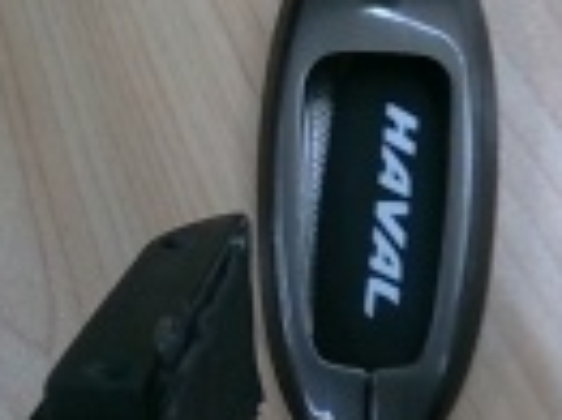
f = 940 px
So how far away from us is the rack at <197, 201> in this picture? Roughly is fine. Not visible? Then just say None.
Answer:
None
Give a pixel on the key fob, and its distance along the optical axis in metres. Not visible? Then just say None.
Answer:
<375, 220>, 0.16 meters
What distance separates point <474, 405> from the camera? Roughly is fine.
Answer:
0.16 meters, roughly.
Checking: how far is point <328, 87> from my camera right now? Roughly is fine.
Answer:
Depth: 0.16 meters.
